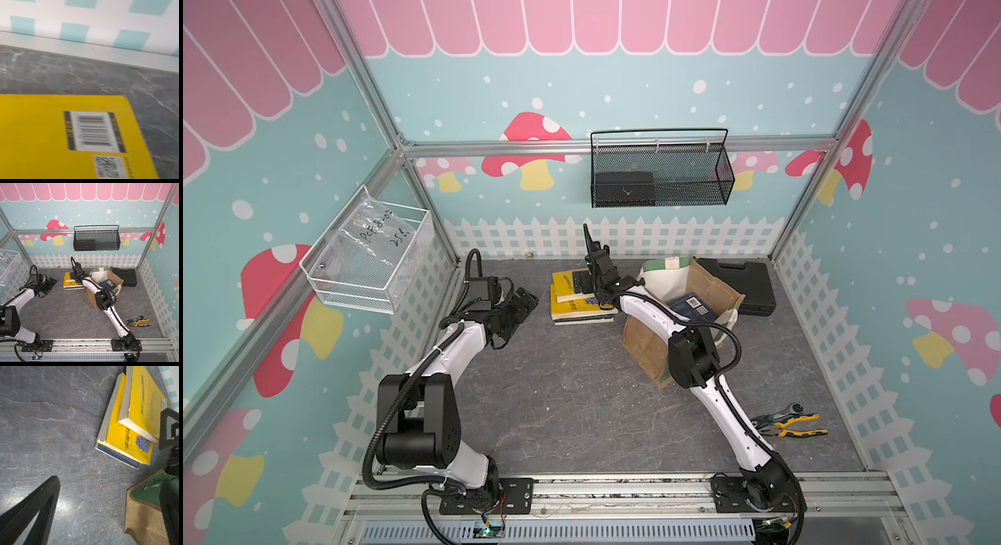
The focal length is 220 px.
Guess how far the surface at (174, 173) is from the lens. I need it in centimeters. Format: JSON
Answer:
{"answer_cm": 19.9}
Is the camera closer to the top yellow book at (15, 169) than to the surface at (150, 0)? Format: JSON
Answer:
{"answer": true}
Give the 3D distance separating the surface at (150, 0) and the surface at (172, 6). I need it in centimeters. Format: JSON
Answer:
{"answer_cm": 1.9}
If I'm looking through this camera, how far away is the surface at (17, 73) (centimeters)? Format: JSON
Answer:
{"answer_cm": 20.8}
